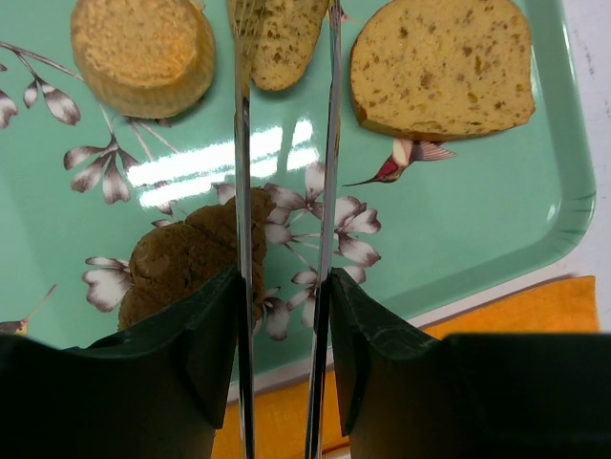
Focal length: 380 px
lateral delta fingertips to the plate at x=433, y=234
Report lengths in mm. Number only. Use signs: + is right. 94
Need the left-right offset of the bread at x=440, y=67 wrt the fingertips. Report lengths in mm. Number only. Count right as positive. 85
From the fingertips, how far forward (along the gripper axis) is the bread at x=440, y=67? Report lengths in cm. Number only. 12.4
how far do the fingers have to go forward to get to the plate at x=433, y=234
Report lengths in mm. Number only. 74
